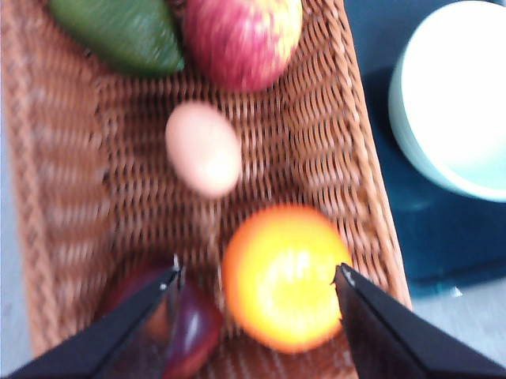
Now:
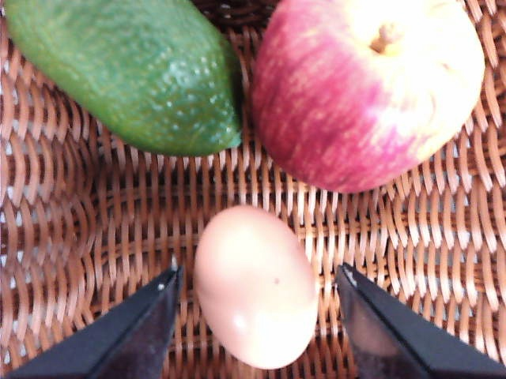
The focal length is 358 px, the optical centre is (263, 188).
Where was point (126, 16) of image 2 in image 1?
out of view
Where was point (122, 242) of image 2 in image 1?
[119, 141]
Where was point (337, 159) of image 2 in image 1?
[232, 55]
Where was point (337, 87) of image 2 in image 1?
[222, 12]
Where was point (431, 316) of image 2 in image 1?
[315, 165]
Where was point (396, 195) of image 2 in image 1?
[289, 100]
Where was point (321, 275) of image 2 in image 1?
[249, 157]
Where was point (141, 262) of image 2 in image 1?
[132, 153]
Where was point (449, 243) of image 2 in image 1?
[317, 118]
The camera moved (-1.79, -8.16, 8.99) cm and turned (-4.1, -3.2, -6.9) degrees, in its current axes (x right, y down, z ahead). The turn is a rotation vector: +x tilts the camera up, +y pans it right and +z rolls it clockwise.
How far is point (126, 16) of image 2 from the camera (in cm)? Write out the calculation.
Match in image 1: out of view, so can't triangulate
Estimated depth ≈ 10.0 cm
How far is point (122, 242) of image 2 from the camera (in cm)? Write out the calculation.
Match in image 1: (119, 141)
Lens distortion: small
Corrected for the turn = (119, 141) rotated by (4.1, 3.2, 6.9) degrees = (148, 100)
Shift in y = 100 − 242 = -142 px
Pixels from centre = 100 − 188 = -88 px
Depth = (focal length × move down − pixels from centre × move ahead) / shift = (358 × (-8.16) − (-88) × 8.99) / (-142) = (-2921.28 − (-791.12)) / (-142) = -2130.16 / (-142) = 15.0 cm
